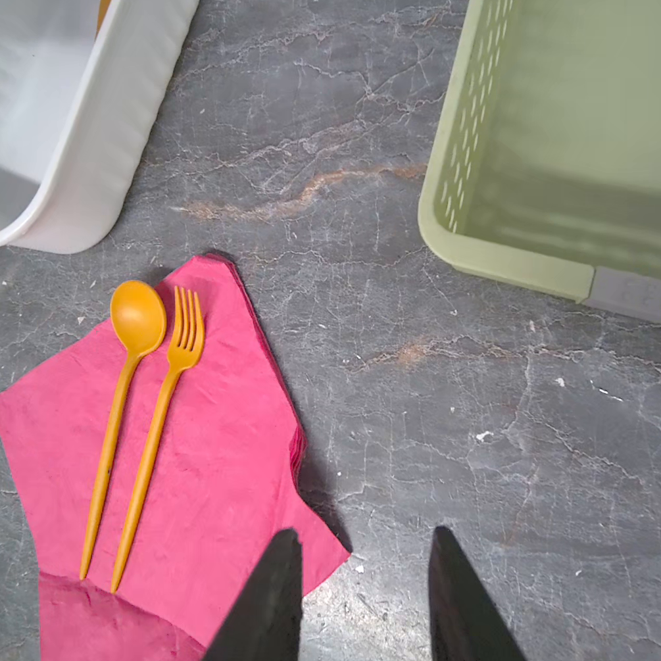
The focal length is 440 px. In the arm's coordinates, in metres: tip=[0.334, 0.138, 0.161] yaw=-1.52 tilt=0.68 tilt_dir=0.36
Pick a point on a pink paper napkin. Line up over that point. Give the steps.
Pink paper napkin: pixel (127, 639)
Going straight down, the gripper lands at: (424, 461)
Error right in the image ≈ -0.174 m
Error up in the image ≈ -0.097 m
Image right, in the arm's axes = (cos(yaw), sin(yaw)) = (cos(-1.52), sin(-1.52)) = (0.051, -0.999)
Image up, in the arm's axes = (-sin(yaw), cos(yaw)) = (0.999, 0.051)
Move = error right * image right + error up * image up = -0.174 * (0.051, -0.999) + (-0.097) * (0.999, 0.051) = (-0.106, 0.169) m
Target = tip + move = (0.334, 0.138) + (-0.106, 0.169) = (0.228, 0.307) m
Length of the move = sqrt((-0.106)^2 + 0.169^2) = 0.199 m
Lined up before moving (within 0.02 m)? 0.199 >= 0.02, so no
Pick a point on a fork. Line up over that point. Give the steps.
Fork: pixel (188, 318)
Going straight down, the gripper lands at: (424, 461)
Error right in the image ≈ -0.144 m
Error up in the image ≈ 0.077 m
Image right, in the arm's axes = (cos(yaw), sin(yaw)) = (cos(-1.52), sin(-1.52)) = (0.051, -0.999)
Image up, in the arm's axes = (-sin(yaw), cos(yaw)) = (0.999, 0.051)
Move = error right * image right + error up * image up = -0.144 * (0.051, -0.999) + 0.077 * (0.999, 0.051) = (0.070, 0.148) m
Target = tip + move = (0.334, 0.138) + (0.070, 0.148) = (0.404, 0.286) m
Length of the move = sqrt(0.070^2 + 0.148^2) = 0.164 m
Lined up before moving (within 0.02 m)? 0.164 >= 0.02, so no
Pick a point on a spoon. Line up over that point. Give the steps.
Spoon: pixel (140, 318)
Going straight down, the gripper lands at: (424, 461)
Error right in the image ≈ -0.171 m
Error up in the image ≈ 0.077 m
Image right, in the arm's axes = (cos(yaw), sin(yaw)) = (cos(-1.52), sin(-1.52)) = (0.051, -0.999)
Image up, in the arm's axes = (-sin(yaw), cos(yaw)) = (0.999, 0.051)
Move = error right * image right + error up * image up = -0.171 * (0.051, -0.999) + 0.077 * (0.999, 0.051) = (0.068, 0.175) m
Target = tip + move = (0.334, 0.138) + (0.068, 0.175) = (0.402, 0.313) m
Length of the move = sqrt(0.068^2 + 0.175^2) = 0.188 m
Lined up before moving (within 0.02 m)? 0.188 >= 0.02, so no
